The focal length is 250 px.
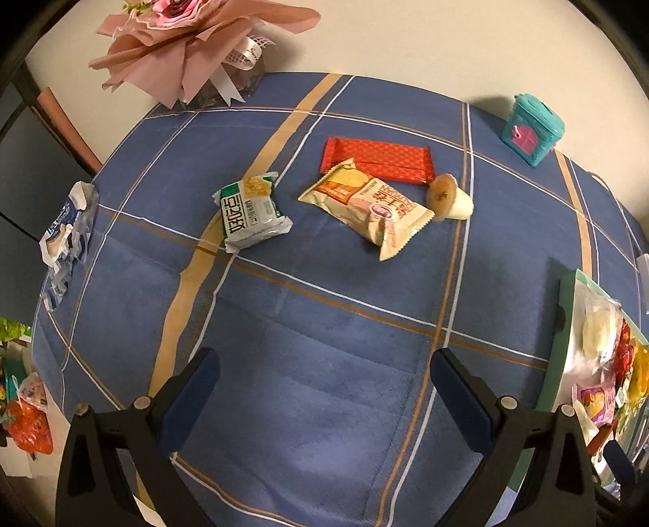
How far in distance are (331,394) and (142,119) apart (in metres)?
0.639

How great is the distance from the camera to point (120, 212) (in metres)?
0.266

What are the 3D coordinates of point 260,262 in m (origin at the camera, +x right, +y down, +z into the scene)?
(-0.056, -0.015, 0.219)

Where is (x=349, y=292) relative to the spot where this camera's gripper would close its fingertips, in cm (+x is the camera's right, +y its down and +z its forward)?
(2.1, -2.3, 7.4)

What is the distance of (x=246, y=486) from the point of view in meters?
0.151

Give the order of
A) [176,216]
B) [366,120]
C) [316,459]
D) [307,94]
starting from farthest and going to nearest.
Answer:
1. [307,94]
2. [366,120]
3. [176,216]
4. [316,459]

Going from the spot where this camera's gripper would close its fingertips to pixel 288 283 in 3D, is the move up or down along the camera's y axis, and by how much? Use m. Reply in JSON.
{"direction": "up", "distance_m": 0.031}

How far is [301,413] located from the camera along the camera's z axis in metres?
0.174

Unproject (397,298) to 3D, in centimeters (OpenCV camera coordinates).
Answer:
(6.1, 1.7, 20.0)

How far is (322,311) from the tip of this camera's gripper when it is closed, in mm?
70

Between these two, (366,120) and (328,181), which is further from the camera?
(366,120)

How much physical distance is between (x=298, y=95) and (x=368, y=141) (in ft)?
0.558

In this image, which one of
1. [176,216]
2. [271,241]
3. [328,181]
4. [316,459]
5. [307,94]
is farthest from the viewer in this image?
[307,94]

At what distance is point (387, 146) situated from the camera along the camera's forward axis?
0.246 m

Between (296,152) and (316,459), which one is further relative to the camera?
(296,152)

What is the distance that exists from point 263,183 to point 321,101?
196 millimetres

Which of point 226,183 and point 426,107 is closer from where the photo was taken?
point 226,183

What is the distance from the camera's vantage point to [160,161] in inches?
11.46

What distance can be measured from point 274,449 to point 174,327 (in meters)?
0.142

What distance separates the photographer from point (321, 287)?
0.680 feet

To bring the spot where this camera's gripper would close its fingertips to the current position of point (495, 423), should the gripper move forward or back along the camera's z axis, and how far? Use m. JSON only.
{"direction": "back", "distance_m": 0.076}

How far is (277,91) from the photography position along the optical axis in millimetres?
323

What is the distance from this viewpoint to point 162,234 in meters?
0.241

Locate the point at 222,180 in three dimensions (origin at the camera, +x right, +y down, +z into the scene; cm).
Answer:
(-11.8, -11.5, 25.8)

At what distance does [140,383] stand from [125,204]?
255 millimetres

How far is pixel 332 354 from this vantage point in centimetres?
18.9

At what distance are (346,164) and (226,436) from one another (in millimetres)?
265
